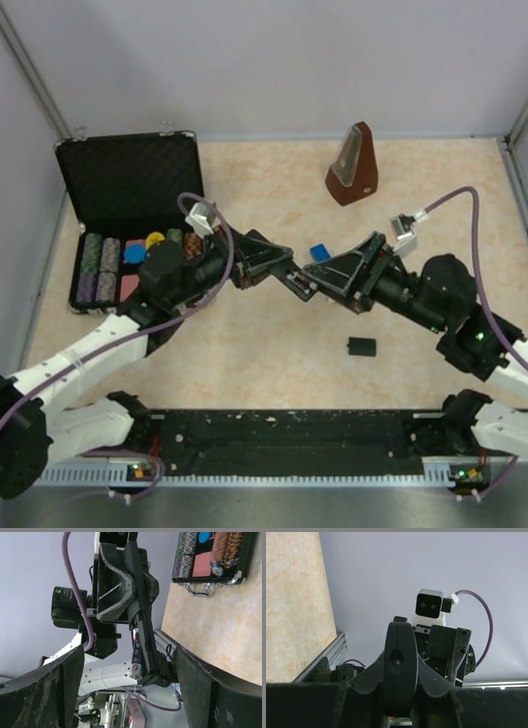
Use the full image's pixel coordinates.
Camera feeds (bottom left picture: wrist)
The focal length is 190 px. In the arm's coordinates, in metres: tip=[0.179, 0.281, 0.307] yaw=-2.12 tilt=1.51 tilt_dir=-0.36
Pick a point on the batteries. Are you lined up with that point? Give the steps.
Batteries: at (136, 657)
Spot straight below the gripper: (138, 650)
Offset right in the image ≈ -0.003 m
Offset up in the image ≈ -0.005 m
Image right, in the arm's axes = (cos(yaw), sin(yaw)) = (cos(-2.12), sin(-2.12)) = (-0.522, -0.853)
Image up, in the arm's axes = (-sin(yaw), cos(yaw)) = (0.853, -0.522)
Move = offset right × image right + offset up × image up = -0.003 × (-0.522, -0.853) + (-0.005) × (0.853, -0.522) = (-0.003, 0.005) m
New position = tip + move = (0.179, 0.281) + (-0.003, 0.005) = (0.176, 0.286) m
Distance to move = √((-0.003)² + 0.005²) = 0.006 m
Lined up (within 0.02 m)? 0.006 < 0.02, so yes
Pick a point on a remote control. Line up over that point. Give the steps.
Remote control: at (142, 622)
Spot straight below the gripper: (138, 650)
Offset right in the image ≈ 0.007 m
Offset up in the image ≈ 0.022 m
Image right, in the arm's axes = (cos(yaw), sin(yaw)) = (cos(-2.12), sin(-2.12)) = (-0.522, -0.853)
Image up, in the arm's axes = (-sin(yaw), cos(yaw)) = (0.853, -0.522)
Move = offset right × image right + offset up × image up = 0.007 × (-0.522, -0.853) + 0.022 × (0.853, -0.522) = (0.015, -0.017) m
New position = tip + move = (0.179, 0.281) + (0.015, -0.017) = (0.194, 0.264) m
Distance to move = √(0.015² + (-0.017)²) = 0.023 m
Lined up before the move (within 0.02 m)? 0.023 ≥ 0.02, so no
